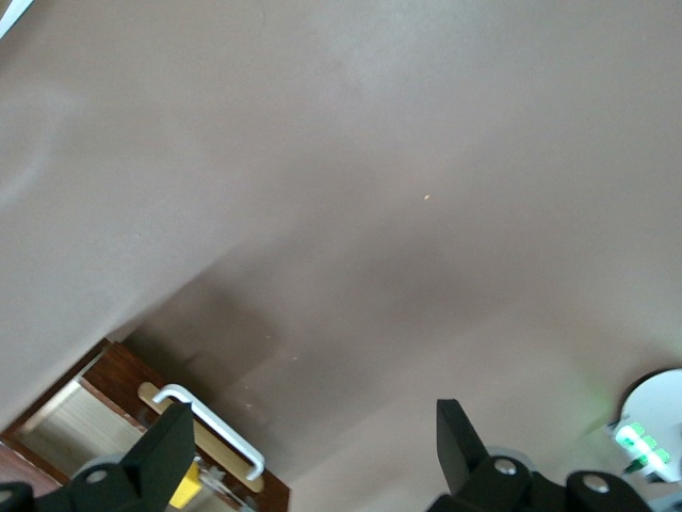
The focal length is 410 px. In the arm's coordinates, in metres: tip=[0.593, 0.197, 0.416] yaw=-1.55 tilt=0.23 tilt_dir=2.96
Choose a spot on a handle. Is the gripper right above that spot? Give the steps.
Handle: at (214, 426)
Where the gripper would land: (346, 198)
Offset right in the picture: about -0.161 m
Offset up in the picture: about -0.252 m
Picture right, in the arm's axes = (cos(yaw), sin(yaw)) = (cos(-1.55), sin(-1.55)) = (0.021, -1.000)
Picture up, in the arm's axes = (-sin(yaw), cos(yaw)) = (1.000, 0.021)
Move = offset right * picture right + offset up * picture up = -0.161 * (0.021, -1.000) + (-0.252) * (1.000, 0.021) = (-0.255, 0.156) m
Target = tip + move = (0.593, 0.197) + (-0.255, 0.156) = (0.338, 0.353) m
Length of the move = sqrt((-0.255)^2 + 0.156^2) = 0.299 m
Lined up (within 0.02 m)? 0.299 >= 0.02, so no
